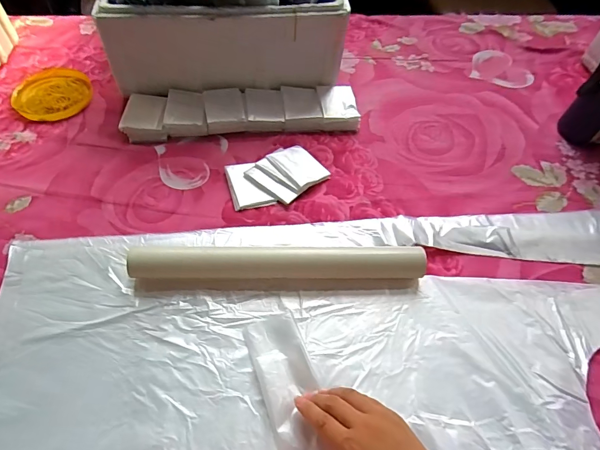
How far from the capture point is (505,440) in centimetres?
38.3

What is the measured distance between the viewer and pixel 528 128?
0.658 m

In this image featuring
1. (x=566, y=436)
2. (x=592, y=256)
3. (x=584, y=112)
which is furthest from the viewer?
(x=584, y=112)

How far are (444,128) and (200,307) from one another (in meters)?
0.498

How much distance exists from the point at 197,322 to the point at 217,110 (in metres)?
0.354

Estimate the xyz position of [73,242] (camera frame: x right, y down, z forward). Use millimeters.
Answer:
(-305, 23, 466)

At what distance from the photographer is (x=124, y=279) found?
0.446m

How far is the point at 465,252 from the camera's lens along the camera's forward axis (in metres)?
0.511

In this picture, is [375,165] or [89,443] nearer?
[89,443]

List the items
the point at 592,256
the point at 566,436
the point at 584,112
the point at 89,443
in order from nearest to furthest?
the point at 89,443 < the point at 566,436 < the point at 592,256 < the point at 584,112

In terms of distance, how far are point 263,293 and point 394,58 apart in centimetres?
57.3

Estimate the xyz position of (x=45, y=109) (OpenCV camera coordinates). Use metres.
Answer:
(-0.445, -0.201, 0.600)

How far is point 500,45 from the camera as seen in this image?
2.623 ft

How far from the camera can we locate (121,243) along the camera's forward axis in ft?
1.551

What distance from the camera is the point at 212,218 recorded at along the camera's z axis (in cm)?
51.0

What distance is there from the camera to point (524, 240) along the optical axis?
526 mm

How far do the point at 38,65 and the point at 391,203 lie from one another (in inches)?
28.22

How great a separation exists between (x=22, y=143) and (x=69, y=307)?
12.96 inches

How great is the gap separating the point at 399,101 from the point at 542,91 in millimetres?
271

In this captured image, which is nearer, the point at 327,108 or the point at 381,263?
the point at 381,263

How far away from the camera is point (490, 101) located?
685mm

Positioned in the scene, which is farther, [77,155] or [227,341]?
[77,155]

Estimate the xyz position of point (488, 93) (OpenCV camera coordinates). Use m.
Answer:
(0.334, -0.235, 0.698)
